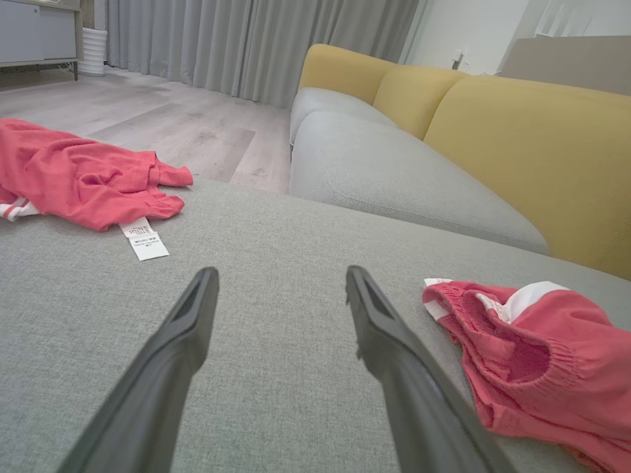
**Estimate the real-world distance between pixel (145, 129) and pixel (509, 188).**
My estimate is 1773 millimeters.

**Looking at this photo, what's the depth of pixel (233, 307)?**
It's about 240 millimeters away.

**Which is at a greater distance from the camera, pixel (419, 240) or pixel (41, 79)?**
Pixel (41, 79), by depth.

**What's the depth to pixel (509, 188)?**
1010 millimeters.

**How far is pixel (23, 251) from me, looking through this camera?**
It's 229 millimeters away.

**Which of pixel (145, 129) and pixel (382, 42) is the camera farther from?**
Pixel (382, 42) is further.

